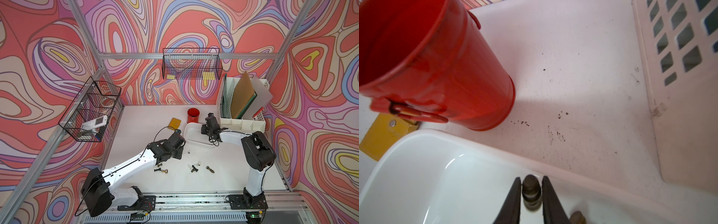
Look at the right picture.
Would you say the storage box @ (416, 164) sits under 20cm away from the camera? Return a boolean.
true
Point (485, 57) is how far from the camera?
Approximately 0.117m.
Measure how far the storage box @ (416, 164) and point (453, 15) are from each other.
About 0.147m.
